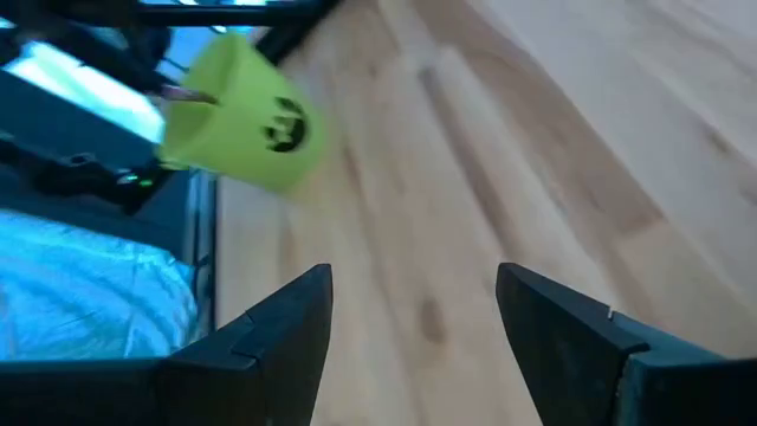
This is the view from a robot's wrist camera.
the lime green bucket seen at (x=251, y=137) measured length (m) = 0.163
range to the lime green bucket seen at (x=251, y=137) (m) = 0.354
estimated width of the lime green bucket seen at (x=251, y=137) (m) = 0.114
